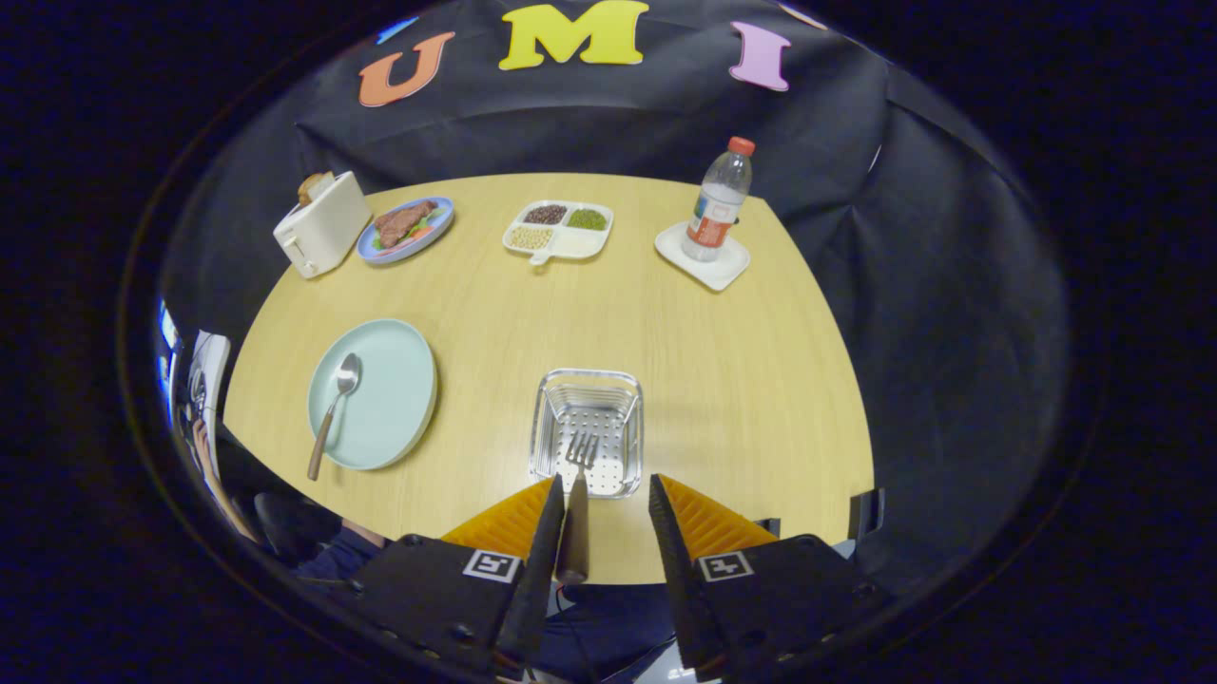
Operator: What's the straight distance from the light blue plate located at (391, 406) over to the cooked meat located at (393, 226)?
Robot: 402 mm
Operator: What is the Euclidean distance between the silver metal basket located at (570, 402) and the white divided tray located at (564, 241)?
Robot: The distance is about 289 mm.
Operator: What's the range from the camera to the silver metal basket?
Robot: It's roughly 283 mm from the lens.
